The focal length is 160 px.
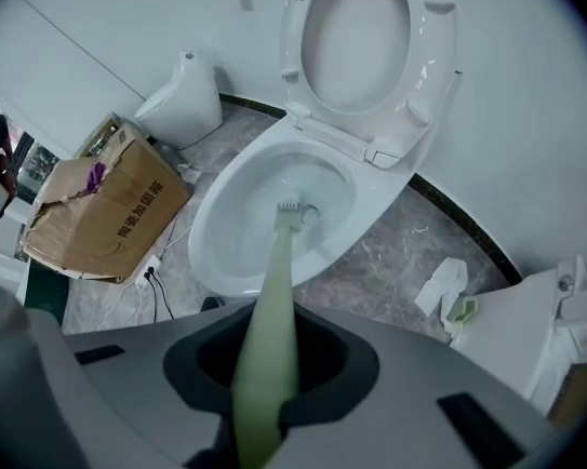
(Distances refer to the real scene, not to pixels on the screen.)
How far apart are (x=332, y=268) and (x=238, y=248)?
39.6cm

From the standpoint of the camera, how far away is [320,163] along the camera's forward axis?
44.9 centimetres

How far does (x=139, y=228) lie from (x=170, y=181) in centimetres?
31.7

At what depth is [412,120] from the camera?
0.699 feet

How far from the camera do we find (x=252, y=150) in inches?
15.40

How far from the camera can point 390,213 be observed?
69.8cm

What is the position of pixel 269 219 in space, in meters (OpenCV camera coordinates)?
(-0.076, -0.046, 0.514)

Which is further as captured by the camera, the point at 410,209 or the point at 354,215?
the point at 410,209

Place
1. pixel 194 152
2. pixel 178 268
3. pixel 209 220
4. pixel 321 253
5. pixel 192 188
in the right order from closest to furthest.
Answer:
pixel 321 253 → pixel 209 220 → pixel 178 268 → pixel 192 188 → pixel 194 152

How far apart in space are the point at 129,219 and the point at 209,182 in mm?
506

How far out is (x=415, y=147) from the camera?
27.3 cm

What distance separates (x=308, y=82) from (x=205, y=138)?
1133 millimetres

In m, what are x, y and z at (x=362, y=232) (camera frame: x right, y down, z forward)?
(0.130, -0.002, 0.297)

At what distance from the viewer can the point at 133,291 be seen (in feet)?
2.333

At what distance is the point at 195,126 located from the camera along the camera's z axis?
0.928m

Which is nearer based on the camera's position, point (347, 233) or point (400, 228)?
point (347, 233)

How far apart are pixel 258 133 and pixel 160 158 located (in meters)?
0.649

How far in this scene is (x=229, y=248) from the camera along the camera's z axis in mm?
402

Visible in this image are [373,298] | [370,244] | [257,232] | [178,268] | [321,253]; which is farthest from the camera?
[178,268]

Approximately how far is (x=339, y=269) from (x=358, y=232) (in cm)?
38.9

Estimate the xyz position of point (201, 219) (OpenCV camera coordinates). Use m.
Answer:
(-0.210, -0.032, 0.340)

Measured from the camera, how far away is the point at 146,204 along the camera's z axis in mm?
640

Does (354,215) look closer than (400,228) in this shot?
Yes
